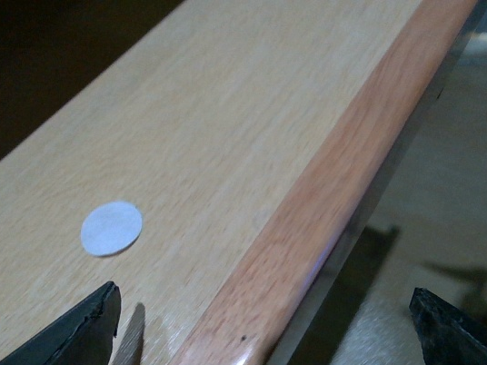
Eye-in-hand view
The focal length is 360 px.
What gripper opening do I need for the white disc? 25 mm
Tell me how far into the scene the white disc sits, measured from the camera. 141 mm
